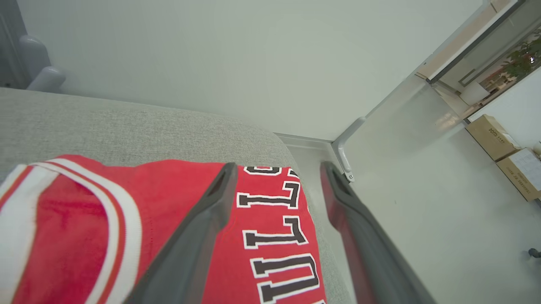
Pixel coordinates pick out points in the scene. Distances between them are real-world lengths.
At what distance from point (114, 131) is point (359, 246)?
24.6 centimetres

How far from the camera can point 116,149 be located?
202 millimetres

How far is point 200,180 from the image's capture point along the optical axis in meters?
0.18

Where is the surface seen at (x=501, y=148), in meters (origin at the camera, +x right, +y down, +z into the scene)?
(2.527, -0.030, 2.135)

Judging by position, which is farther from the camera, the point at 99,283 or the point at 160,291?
the point at 99,283

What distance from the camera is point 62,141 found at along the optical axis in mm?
183

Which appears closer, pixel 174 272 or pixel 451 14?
pixel 174 272

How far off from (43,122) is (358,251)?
0.904 feet

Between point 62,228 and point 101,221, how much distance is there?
0.02m

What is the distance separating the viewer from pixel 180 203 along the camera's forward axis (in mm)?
154

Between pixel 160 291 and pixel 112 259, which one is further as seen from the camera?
pixel 112 259

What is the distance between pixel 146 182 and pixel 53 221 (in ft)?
0.18

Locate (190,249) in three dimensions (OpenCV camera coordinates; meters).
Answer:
(-0.025, 0.031, 0.065)

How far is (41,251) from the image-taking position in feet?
0.34

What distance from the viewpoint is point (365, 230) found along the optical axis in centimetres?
6.8

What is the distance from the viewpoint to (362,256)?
0.06 m

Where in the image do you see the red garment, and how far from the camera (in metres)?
(76,236), 0.116 metres

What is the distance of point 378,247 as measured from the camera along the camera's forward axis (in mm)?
62
